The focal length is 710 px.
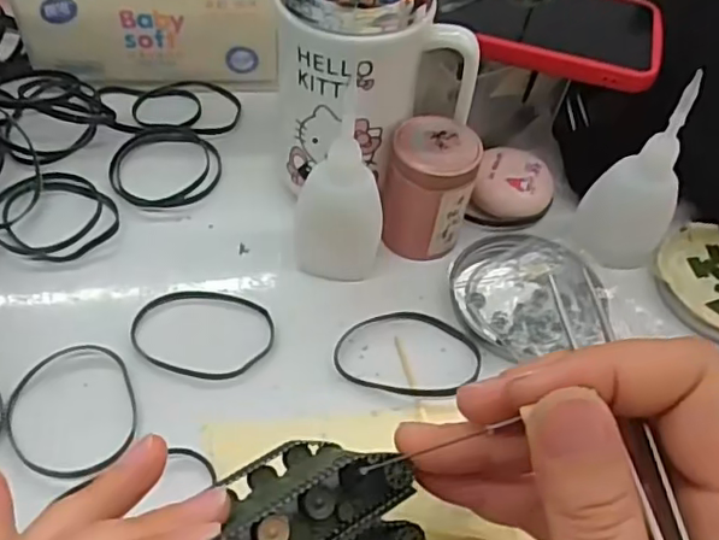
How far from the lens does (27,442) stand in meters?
0.303

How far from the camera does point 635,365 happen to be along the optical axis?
0.158 m

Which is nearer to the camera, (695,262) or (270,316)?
(270,316)

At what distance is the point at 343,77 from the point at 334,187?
1.99 inches

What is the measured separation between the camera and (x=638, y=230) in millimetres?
368

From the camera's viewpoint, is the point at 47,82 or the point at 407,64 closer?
the point at 407,64

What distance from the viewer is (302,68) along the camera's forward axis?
33.7 centimetres

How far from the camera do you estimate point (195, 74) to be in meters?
0.453

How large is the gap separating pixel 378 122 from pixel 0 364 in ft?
0.703

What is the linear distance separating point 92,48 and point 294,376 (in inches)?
9.86

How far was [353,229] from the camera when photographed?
1.151 feet

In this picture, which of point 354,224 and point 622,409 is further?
point 354,224

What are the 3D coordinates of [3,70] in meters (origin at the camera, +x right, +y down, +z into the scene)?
(-0.228, -0.127, 0.445)

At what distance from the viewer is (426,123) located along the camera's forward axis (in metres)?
0.366

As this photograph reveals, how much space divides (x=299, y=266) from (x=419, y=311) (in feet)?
0.220

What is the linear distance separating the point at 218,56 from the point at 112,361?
0.216m

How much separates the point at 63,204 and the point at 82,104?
0.079m

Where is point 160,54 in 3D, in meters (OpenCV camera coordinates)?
(-0.125, -0.135, 0.441)

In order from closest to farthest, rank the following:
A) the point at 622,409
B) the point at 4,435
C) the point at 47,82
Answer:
the point at 622,409 → the point at 4,435 → the point at 47,82

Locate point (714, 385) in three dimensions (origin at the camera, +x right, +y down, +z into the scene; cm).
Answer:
(7.6, 2.5, 15.5)

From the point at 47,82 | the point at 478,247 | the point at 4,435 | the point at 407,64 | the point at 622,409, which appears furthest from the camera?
the point at 47,82

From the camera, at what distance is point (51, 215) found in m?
0.380

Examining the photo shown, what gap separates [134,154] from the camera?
41.6 cm
